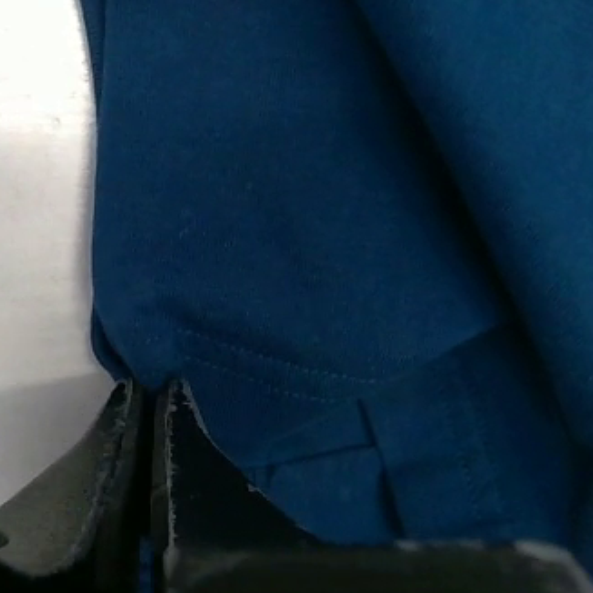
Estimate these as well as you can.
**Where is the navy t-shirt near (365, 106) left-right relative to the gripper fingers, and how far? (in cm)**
Right 4.2 cm

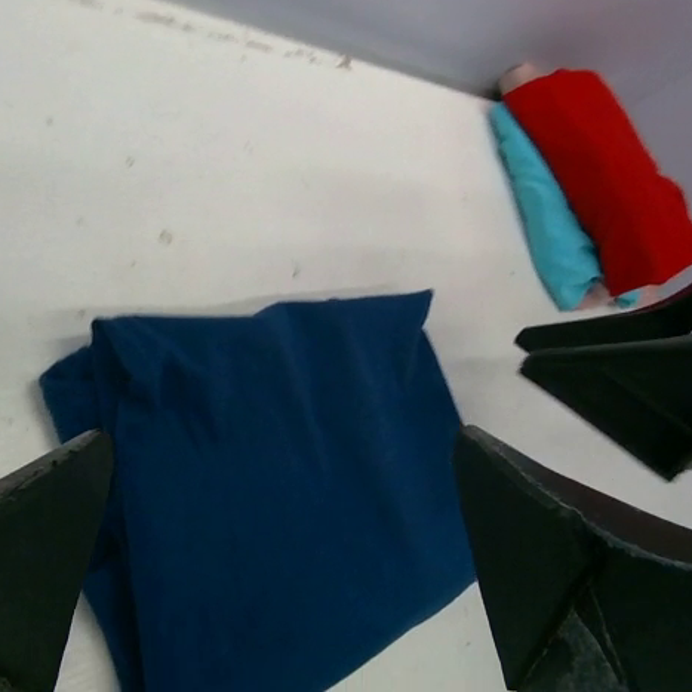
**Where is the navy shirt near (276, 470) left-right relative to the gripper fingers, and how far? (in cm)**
Left 1.2 cm

